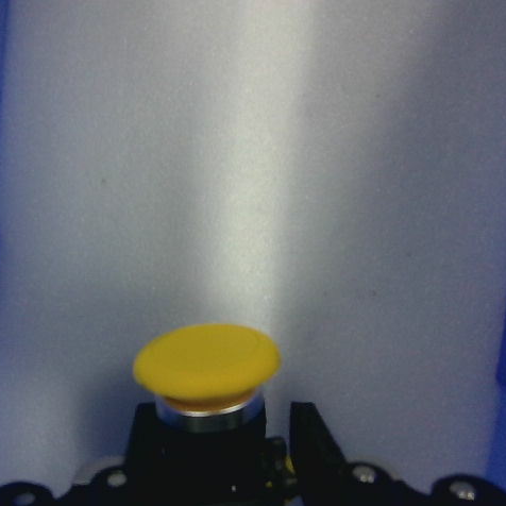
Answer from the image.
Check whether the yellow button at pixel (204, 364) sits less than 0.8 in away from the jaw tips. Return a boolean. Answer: false
